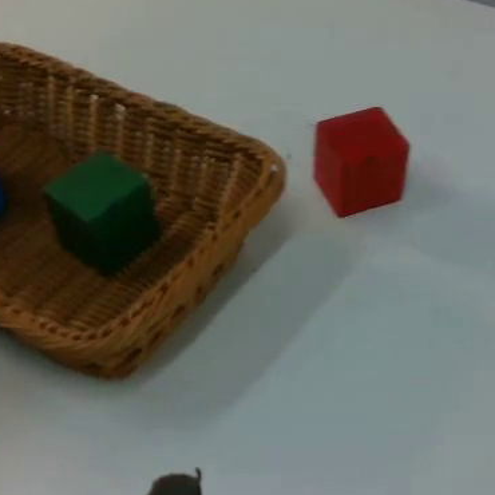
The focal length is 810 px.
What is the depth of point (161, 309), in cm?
44.0
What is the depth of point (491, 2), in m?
0.773
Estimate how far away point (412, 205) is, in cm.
57.0
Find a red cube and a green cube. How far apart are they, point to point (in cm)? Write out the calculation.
Red cube: at (361, 150), depth ~ 53.5 cm
Green cube: at (99, 201), depth ~ 49.7 cm
Gap in the image plane ~ 17.0 cm
Depth gap = 53.5 - 49.7 = 3.8 cm
Distance = sqrt(gap in the image plane**2 + depth gap**2) = sqrt(17.0**2 + 3.8**2) = 17.4 cm
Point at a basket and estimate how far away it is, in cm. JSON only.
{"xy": [43, 111], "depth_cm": 61.6}
